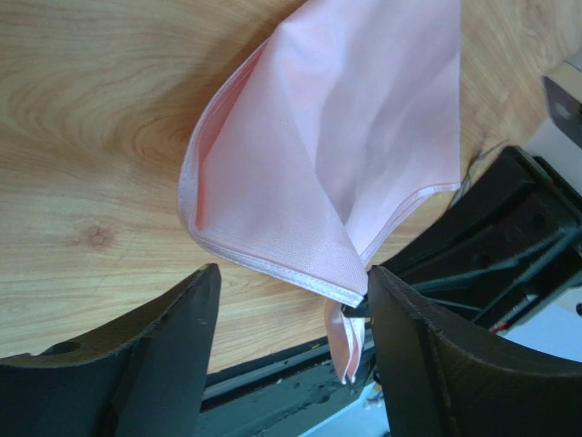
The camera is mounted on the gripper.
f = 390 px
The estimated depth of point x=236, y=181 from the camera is 0.16 meters.
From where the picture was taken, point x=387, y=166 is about 0.33 meters away.
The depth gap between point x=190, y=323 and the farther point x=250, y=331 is 0.20 meters.
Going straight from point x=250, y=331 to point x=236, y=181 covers 0.17 meters.
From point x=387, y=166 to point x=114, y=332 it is 0.28 meters.
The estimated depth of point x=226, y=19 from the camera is 0.17 meters.
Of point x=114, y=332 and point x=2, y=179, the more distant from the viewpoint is point x=2, y=179.
